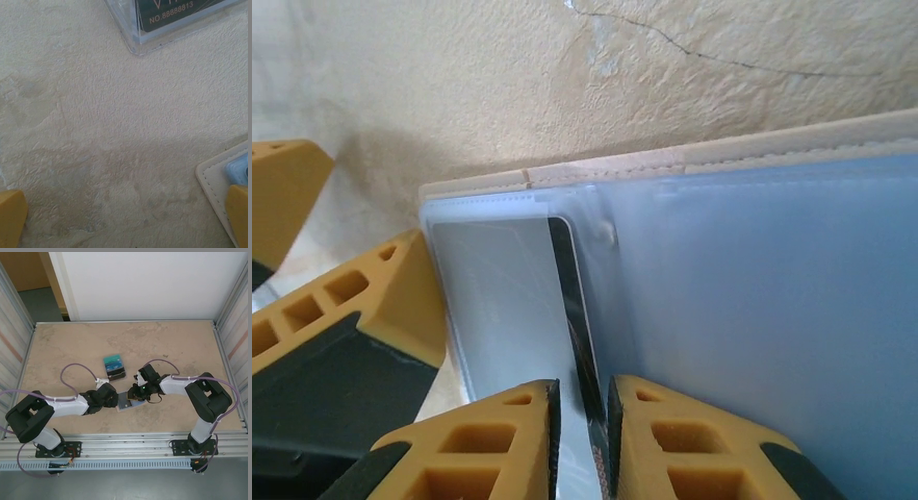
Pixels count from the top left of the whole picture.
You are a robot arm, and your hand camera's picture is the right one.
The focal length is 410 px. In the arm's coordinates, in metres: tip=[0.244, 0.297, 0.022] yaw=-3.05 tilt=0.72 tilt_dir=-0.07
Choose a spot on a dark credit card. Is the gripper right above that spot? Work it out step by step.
Dark credit card: pixel (577, 343)
Going straight down, the gripper lands at: (605, 380)
Error right in the image ≈ -0.010 m
Error up in the image ≈ 0.006 m
Image right, in the arm's axes = (cos(yaw), sin(yaw)) = (cos(-3.05), sin(-3.05)) = (-0.996, -0.091)
Image up, in the arm's axes = (-sin(yaw), cos(yaw)) = (0.091, -0.996)
Move = error right · image right + error up · image up = -0.010 · (-0.996, -0.091) + 0.006 · (0.091, -0.996) = (0.011, -0.005) m
Target = tip + move = (0.244, 0.297) + (0.011, -0.005) = (0.255, 0.292) m
Distance to move = √(0.011² + (-0.005)²) = 0.012 m
Lined up (within 0.02 m)? 0.012 < 0.02, so yes
